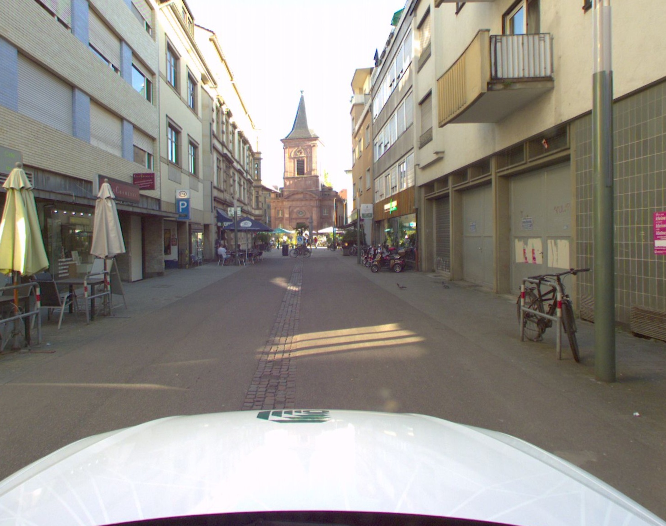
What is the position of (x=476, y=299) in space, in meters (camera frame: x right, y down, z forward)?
(3.43, 0.87, 11.28)

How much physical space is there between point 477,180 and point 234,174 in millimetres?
30312

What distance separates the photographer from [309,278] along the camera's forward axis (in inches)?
713

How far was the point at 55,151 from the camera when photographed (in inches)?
408

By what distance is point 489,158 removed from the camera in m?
12.6

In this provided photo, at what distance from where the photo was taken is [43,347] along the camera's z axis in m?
6.14

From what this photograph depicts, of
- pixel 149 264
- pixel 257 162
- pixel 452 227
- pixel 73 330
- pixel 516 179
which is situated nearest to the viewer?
pixel 73 330

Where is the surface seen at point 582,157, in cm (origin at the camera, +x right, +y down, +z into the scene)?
(445, -191, 844)

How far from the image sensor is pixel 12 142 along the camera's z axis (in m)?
8.73

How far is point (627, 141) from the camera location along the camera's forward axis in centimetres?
730

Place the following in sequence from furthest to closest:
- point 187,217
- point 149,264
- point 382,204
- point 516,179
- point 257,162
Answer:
point 257,162 > point 382,204 > point 187,217 > point 149,264 > point 516,179

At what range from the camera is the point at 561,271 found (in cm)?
604

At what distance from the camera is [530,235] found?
11299 mm

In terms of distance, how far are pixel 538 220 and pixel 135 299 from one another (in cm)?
1012

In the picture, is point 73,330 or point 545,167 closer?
point 73,330

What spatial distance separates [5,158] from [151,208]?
8.03 metres

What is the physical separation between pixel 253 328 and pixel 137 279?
12228 mm

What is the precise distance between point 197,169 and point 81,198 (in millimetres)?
16479

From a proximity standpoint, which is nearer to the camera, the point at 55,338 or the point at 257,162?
the point at 55,338

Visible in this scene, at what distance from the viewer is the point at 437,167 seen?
16855 millimetres

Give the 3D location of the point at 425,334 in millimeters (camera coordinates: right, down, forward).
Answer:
(1450, 1124, 7382)

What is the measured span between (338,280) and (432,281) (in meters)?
3.62
